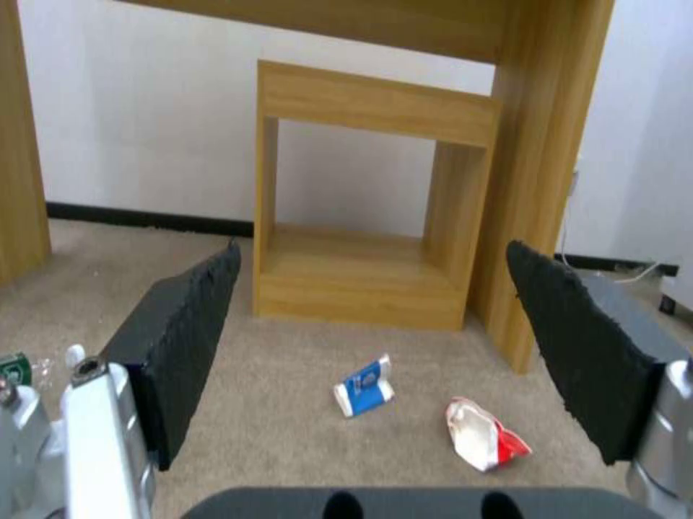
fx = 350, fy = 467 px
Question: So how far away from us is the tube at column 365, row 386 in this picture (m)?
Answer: Around 0.694 m

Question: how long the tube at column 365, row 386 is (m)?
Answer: Around 0.113 m

